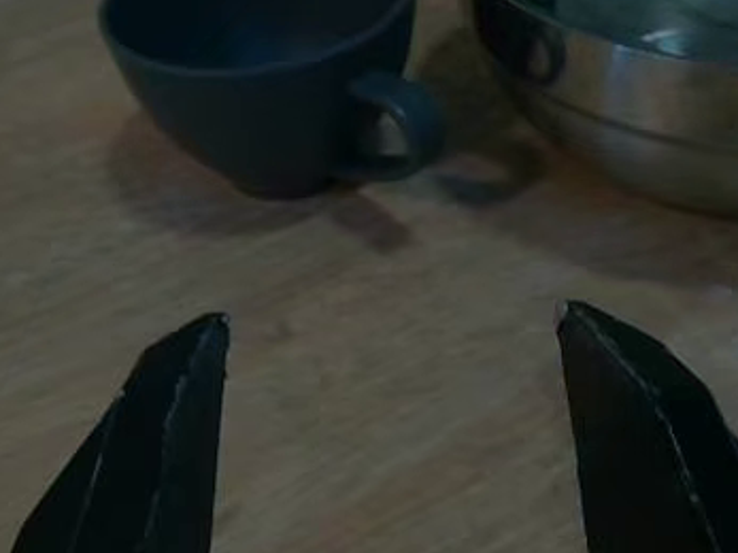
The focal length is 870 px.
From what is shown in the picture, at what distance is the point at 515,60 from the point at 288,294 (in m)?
0.092

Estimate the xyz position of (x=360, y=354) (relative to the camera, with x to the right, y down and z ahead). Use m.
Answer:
(-0.002, 0.020, 0.235)

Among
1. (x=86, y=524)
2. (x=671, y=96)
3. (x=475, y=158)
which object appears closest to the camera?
(x=86, y=524)

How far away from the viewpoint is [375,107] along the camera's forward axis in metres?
0.239

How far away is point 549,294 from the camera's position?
0.243 m

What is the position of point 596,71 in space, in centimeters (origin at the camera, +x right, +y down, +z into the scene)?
(5.6, -5.1, 21.6)

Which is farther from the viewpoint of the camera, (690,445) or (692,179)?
(692,179)

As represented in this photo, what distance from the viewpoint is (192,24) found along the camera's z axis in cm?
29.0

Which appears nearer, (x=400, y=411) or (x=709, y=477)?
(x=709, y=477)

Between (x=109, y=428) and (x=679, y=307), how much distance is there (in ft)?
0.614

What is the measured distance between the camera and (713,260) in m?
0.246

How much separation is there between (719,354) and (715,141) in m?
0.053

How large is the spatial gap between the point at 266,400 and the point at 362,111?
0.278 ft

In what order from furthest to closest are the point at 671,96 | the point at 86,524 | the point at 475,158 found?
the point at 475,158, the point at 671,96, the point at 86,524

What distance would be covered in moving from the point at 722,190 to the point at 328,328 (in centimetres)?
11.1

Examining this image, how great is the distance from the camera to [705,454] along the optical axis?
7.9 centimetres

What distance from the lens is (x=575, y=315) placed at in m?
0.106

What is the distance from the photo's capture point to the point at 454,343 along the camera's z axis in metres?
0.234

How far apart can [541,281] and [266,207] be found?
0.092 m

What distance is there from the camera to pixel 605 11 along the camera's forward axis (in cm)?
30.7

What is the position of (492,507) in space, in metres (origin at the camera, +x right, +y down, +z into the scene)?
(0.028, 0.051, 0.200)

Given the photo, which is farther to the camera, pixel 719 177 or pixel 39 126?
pixel 39 126

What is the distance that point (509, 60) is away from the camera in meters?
0.241
